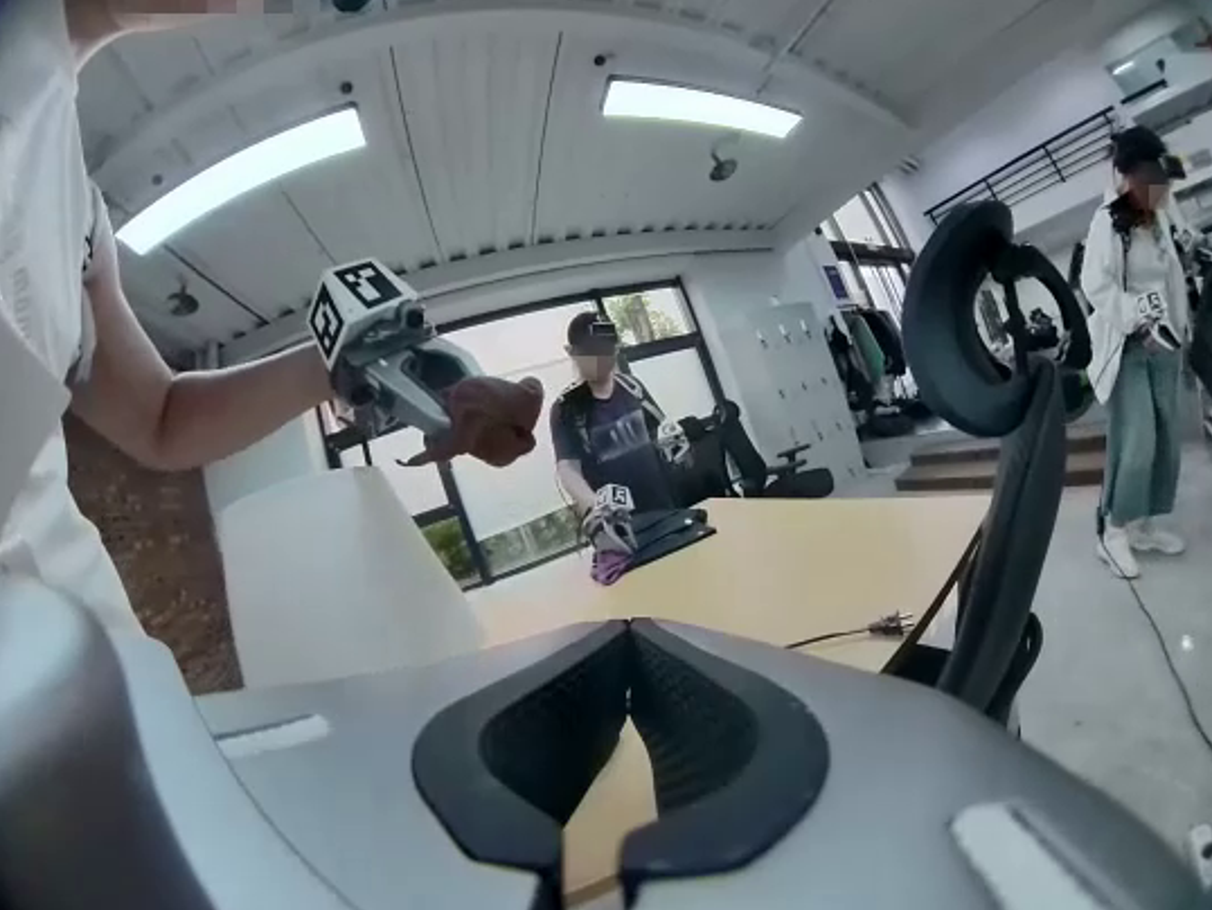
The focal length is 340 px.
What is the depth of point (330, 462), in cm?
226.6
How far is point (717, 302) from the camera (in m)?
3.197
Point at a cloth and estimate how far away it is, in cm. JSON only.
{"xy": [492, 411], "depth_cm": 25.7}
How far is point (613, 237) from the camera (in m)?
2.789
